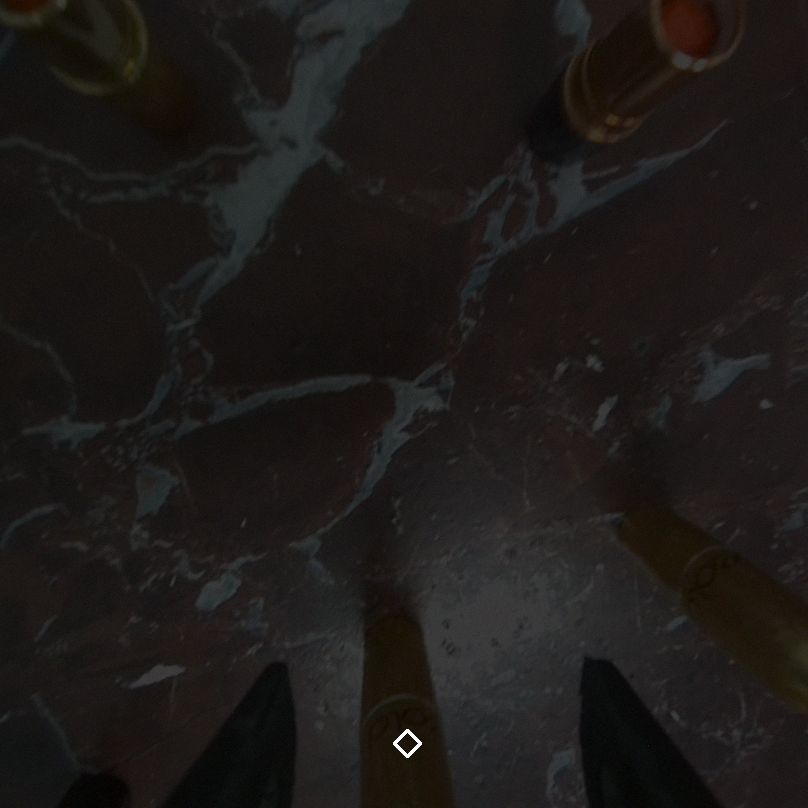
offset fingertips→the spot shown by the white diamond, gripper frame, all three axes 0.006 m left, 0.031 m down and 0.009 m forward in the hand's frame.
